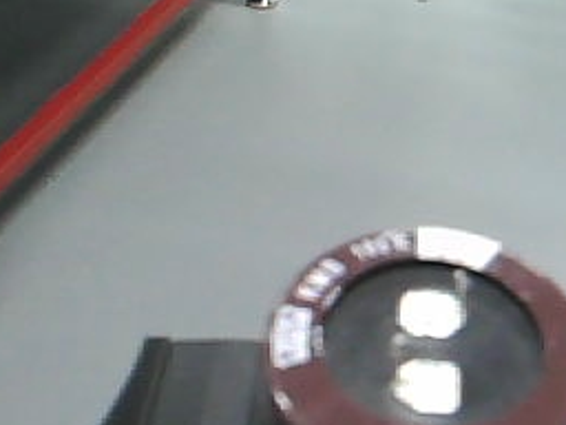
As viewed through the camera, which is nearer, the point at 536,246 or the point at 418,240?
the point at 418,240

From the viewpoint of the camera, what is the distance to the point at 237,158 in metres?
2.09

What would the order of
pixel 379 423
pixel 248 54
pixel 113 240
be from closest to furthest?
1. pixel 379 423
2. pixel 113 240
3. pixel 248 54

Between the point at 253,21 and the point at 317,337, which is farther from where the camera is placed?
the point at 253,21

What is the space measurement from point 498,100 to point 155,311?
927 mm

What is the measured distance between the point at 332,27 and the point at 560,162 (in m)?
0.68

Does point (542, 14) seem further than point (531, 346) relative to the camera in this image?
Yes

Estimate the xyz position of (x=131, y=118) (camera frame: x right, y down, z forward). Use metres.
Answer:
(-0.293, -0.185, 2.184)

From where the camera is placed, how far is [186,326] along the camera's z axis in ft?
5.67

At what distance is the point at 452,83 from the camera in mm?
2338

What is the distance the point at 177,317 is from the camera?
1745 millimetres

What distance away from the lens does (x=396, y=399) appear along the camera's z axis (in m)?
0.10

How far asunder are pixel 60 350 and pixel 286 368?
163.3cm

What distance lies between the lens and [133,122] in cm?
216.9

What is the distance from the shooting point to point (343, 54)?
242.4 centimetres

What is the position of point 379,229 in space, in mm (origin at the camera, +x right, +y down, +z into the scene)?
(169, 30, 1930)

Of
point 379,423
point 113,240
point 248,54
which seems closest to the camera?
point 379,423

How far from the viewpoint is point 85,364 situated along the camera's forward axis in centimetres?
166.7

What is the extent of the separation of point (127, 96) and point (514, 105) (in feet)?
2.62

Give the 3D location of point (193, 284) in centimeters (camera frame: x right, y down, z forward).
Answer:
(-14.1, 11.4, 180.5)

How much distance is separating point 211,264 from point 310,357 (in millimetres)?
1752

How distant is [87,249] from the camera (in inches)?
73.54

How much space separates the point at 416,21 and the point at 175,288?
1074 mm
